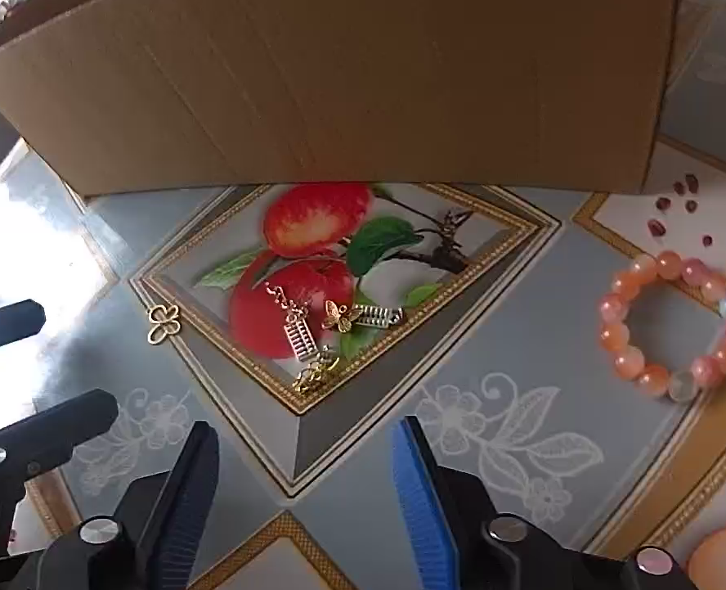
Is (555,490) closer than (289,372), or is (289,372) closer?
(555,490)

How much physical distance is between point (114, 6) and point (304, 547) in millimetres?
189

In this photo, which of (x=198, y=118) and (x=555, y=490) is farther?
(x=198, y=118)

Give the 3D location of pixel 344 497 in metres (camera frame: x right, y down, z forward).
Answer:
(-0.005, 0.062, 0.145)

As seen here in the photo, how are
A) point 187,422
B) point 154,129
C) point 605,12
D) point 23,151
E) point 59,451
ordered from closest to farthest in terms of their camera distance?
point 605,12, point 59,451, point 187,422, point 154,129, point 23,151

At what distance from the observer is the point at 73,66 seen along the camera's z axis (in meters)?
0.166

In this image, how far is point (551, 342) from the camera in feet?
0.506

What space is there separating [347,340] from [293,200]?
74 millimetres

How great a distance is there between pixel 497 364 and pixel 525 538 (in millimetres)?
84

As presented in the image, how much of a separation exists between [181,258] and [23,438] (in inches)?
4.41

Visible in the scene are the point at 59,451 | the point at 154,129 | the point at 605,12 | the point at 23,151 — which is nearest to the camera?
the point at 605,12

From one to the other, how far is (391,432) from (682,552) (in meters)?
0.100

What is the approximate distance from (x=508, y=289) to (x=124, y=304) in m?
0.165

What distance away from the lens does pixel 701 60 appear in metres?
0.194

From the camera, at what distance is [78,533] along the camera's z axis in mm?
67

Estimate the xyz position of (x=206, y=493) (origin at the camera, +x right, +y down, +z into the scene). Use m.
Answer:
(-0.034, 0.044, 0.101)

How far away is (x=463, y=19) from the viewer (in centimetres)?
12.6

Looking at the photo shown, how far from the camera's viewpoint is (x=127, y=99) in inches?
7.16

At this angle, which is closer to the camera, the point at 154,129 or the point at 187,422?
the point at 187,422

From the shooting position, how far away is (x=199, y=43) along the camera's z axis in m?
0.150

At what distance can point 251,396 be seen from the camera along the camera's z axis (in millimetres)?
172

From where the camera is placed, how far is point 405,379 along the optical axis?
0.529ft

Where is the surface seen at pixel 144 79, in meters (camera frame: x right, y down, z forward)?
(-0.083, -0.085, 0.170)
